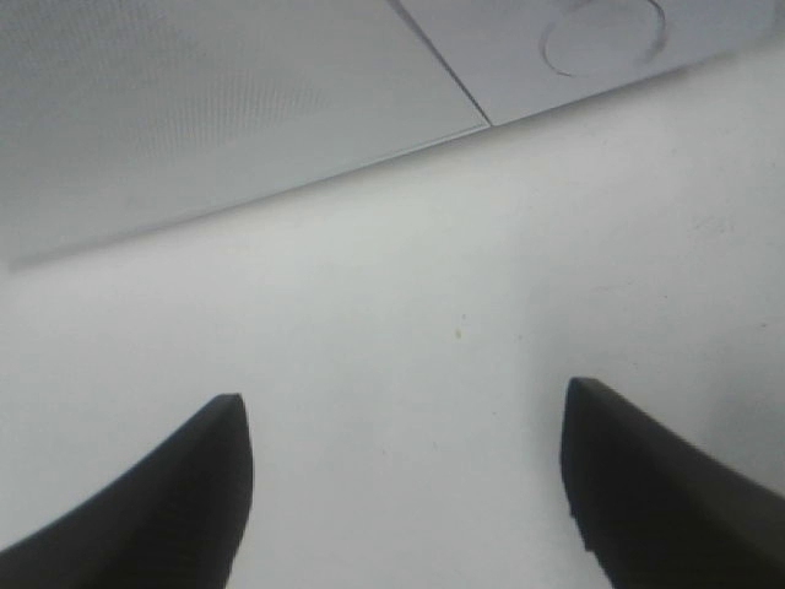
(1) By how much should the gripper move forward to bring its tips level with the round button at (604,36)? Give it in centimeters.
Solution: 9.2
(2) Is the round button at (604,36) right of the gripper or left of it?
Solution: right
